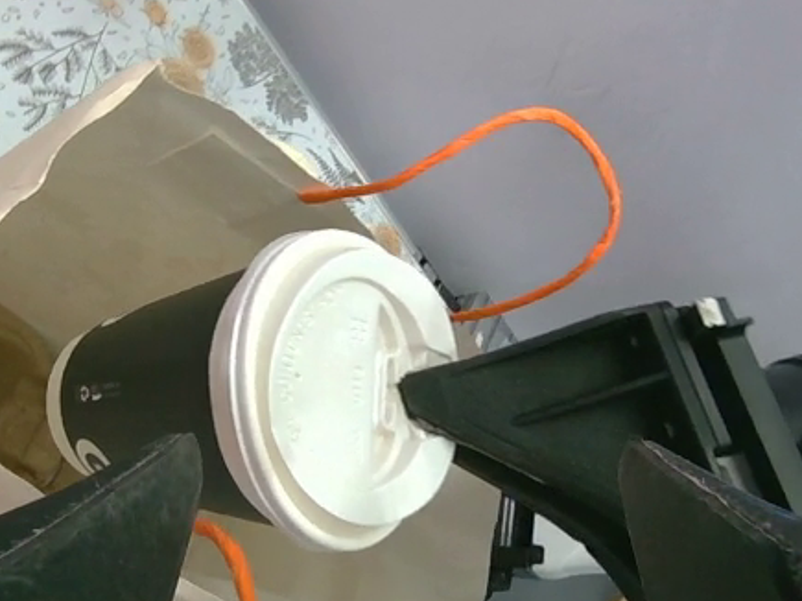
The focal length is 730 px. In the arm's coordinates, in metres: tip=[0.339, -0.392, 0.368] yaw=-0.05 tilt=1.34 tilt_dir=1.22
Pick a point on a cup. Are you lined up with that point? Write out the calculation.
Cup: at (277, 360)
Going straight down, the gripper lands at: (271, 474)
Error right in the image ~ -0.005 m
Error up in the image ~ 0.026 m
Image right, in the arm's axes = (cos(yaw), sin(yaw)) = (cos(-0.05), sin(-0.05)) = (0.999, -0.050)
Image up, in the arm's axes = (-sin(yaw), cos(yaw)) = (0.050, 0.999)
Move = error right * image right + error up * image up = -0.005 * (0.999, -0.050) + 0.026 * (0.050, 0.999) = (-0.004, 0.026) m
Target = tip + move = (0.339, -0.392) + (-0.004, 0.026) = (0.335, -0.366) m
Length of the move = sqrt((-0.004)**2 + 0.026**2) = 0.026 m
Lined up (within 0.02 m)? 0.026 >= 0.02, so no
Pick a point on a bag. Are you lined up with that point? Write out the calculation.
Bag: at (146, 194)
Going straight down, the gripper lands at: (271, 474)
Error right in the image ~ 0.006 m, ignoring height (the point only appears left of the landing spot because of the viewpoint)
Error up in the image ~ 0.114 m
Image right, in the arm's axes = (cos(yaw), sin(yaw)) = (cos(-0.05), sin(-0.05)) = (0.999, -0.050)
Image up, in the arm's axes = (-sin(yaw), cos(yaw)) = (0.050, 0.999)
Move = error right * image right + error up * image up = 0.006 * (0.999, -0.050) + 0.114 * (0.050, 0.999) = (0.012, 0.114) m
Target = tip + move = (0.339, -0.392) + (0.012, 0.114) = (0.351, -0.278) m
Length of the move = sqrt(0.012**2 + 0.114**2) = 0.115 m
Lined up (within 0.02 m)? 0.115 >= 0.02, so no
